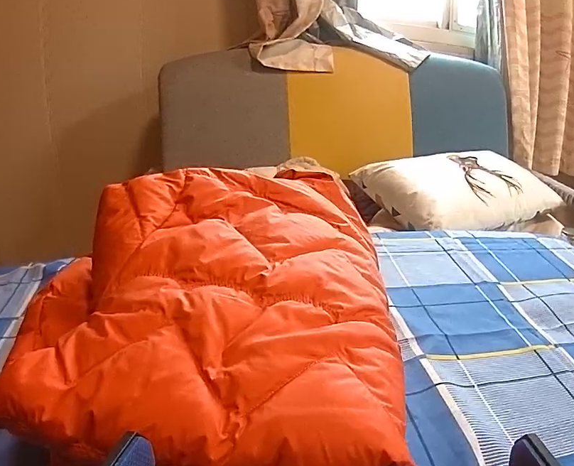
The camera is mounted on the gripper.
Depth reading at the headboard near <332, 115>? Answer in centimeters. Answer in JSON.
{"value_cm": 129.1}
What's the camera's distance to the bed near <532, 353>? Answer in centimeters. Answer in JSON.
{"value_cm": 41.2}
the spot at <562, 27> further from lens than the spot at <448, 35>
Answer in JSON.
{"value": false}
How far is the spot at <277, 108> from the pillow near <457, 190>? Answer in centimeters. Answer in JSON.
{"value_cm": 58.1}
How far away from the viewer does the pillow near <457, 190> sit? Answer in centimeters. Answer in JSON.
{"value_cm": 99.2}
